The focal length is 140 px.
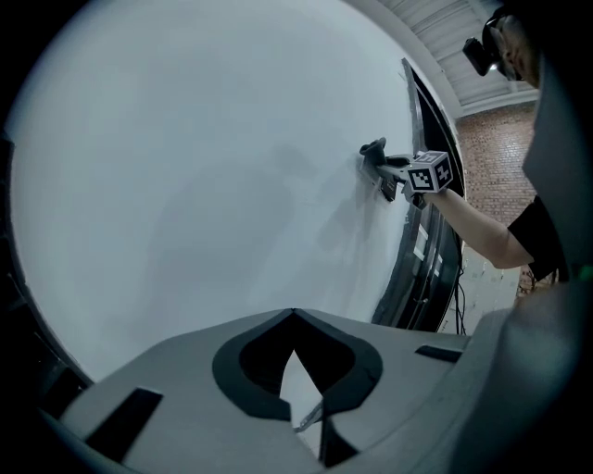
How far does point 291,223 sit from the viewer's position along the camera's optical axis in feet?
0.980

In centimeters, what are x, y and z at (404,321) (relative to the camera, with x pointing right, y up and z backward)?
(93.8, -78.4, -93.8)

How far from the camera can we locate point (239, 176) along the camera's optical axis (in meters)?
0.250

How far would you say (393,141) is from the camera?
0.447 meters

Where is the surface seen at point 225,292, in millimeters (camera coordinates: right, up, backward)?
(-146, -119, -252)

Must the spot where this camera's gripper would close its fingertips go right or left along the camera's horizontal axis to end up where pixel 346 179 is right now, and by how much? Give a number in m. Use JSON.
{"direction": "right", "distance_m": 0.124}

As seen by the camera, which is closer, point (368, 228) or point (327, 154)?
point (327, 154)

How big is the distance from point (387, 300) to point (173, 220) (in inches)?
26.10

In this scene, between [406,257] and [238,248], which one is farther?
[406,257]

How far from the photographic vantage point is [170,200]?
202mm

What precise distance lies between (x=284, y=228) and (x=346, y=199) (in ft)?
0.616

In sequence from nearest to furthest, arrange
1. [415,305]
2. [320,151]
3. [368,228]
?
[320,151] → [368,228] → [415,305]

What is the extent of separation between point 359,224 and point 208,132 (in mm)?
429

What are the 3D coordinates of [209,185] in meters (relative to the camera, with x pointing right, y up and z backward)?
(-0.165, 0.090, -0.230)

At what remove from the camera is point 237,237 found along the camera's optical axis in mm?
257

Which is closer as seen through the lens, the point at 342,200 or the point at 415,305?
the point at 342,200

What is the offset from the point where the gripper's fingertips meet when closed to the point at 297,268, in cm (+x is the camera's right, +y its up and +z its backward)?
(-0.9, -2.6, -20.1)

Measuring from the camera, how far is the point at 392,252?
0.457 meters

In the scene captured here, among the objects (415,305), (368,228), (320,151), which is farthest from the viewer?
(415,305)

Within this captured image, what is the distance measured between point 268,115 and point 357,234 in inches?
14.92

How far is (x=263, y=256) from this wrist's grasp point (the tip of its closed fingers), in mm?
187

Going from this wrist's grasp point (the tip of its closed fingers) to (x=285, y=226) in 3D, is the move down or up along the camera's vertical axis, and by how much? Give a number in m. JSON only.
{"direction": "up", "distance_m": 0.068}

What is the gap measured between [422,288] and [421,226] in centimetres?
52.7

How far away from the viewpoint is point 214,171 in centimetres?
23.1

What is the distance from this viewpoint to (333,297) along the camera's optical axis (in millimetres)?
358

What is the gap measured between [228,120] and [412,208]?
0.663 meters

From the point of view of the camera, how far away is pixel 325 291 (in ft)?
1.137
